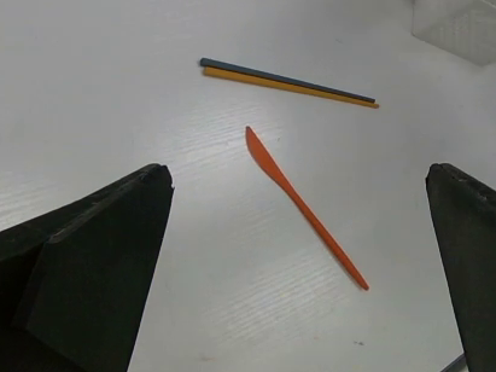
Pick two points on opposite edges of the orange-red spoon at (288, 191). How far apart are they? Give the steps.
True size ≈ 17.6 cm
Edges: (245, 134), (359, 285)
Size in pixels = √((359 - 245)² + (285 - 134)²) = 189 px
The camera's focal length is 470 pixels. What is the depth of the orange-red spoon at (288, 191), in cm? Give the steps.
Depth = focal length · true size / size in pixels = 470 · 17.6 / 189 = 43.8 cm
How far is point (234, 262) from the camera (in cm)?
39.2
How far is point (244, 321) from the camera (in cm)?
38.4
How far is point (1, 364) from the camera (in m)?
0.072
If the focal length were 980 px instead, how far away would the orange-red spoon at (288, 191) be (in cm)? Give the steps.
Depth = focal length · true size / size in pixels = 980 · 17.6 / 189 = 91.3 cm
